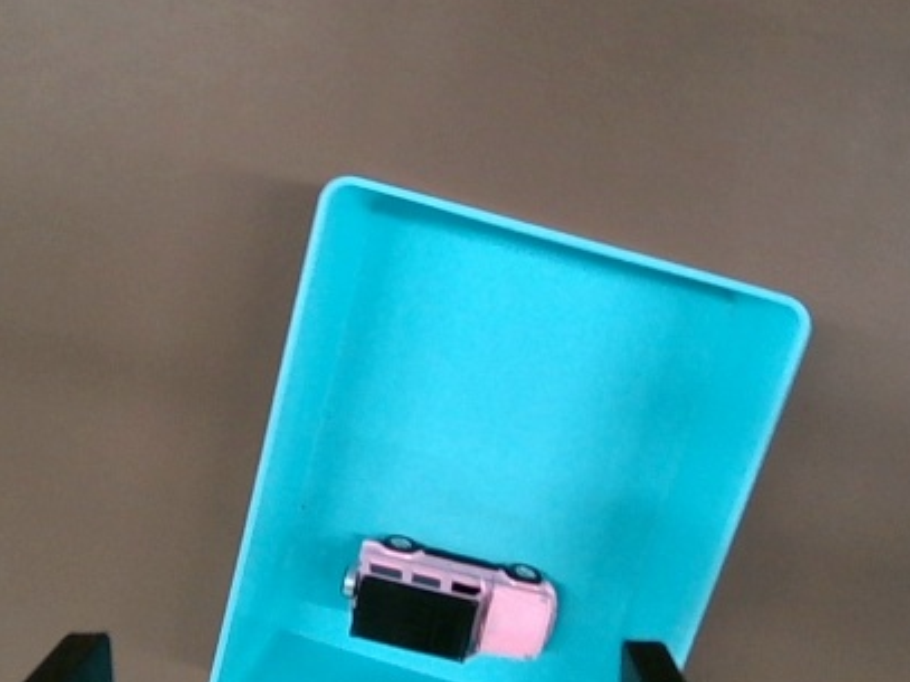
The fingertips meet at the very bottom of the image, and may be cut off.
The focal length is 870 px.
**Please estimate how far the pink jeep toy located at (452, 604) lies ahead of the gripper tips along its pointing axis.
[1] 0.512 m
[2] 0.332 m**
2

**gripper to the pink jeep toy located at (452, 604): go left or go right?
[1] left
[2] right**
2

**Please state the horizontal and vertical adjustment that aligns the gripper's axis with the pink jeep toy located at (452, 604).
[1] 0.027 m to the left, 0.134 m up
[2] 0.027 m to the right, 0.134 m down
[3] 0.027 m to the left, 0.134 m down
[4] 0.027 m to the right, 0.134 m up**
2

